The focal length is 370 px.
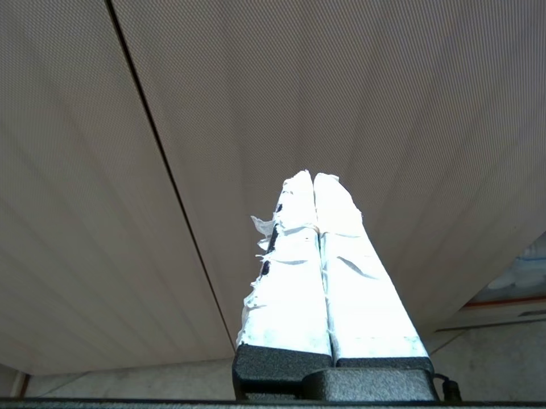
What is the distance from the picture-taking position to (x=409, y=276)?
19.79 inches

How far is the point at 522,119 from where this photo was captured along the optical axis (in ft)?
0.90

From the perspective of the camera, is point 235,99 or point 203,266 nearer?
point 235,99

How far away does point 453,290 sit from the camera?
560mm

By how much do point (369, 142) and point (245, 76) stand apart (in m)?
0.11

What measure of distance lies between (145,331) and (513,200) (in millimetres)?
545

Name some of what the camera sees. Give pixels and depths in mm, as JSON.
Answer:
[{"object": "beige ribbed cabinet door", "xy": [371, 85], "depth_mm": 241}]

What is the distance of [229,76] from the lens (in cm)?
22.7

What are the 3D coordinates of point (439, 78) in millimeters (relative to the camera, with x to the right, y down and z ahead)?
(109, -83, 239)

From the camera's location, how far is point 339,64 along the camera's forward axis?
0.744 ft

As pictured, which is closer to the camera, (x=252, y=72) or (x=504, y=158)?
(x=252, y=72)

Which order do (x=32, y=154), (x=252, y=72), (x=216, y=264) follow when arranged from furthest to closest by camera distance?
1. (x=216, y=264)
2. (x=32, y=154)
3. (x=252, y=72)

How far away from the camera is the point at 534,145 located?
0.30 m

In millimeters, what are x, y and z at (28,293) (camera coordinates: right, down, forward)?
(-298, 109, 454)

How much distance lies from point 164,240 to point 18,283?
19.9 centimetres

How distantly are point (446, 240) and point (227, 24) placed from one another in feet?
1.14

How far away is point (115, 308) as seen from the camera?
51.0 cm

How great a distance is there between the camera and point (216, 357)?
750mm
